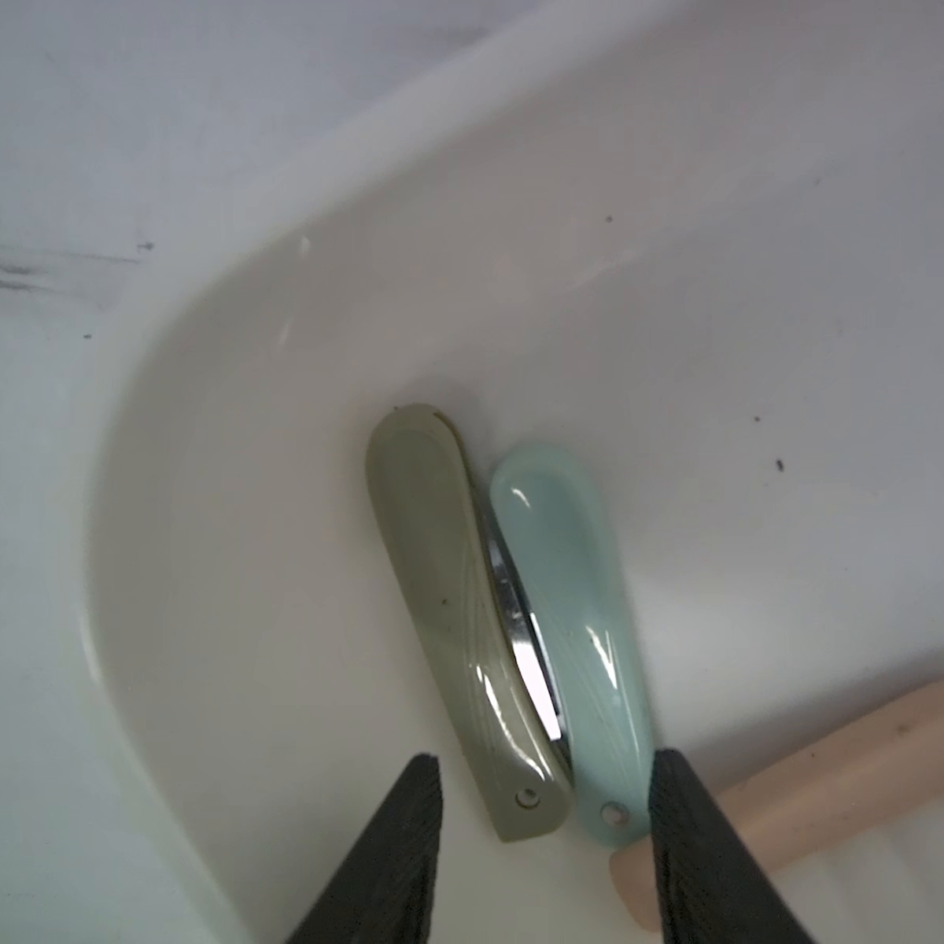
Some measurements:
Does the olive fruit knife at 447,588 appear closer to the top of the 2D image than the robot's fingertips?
yes
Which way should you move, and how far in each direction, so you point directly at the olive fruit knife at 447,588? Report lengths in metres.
left 0.015 and up 0.019
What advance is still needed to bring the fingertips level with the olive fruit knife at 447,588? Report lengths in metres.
0.025
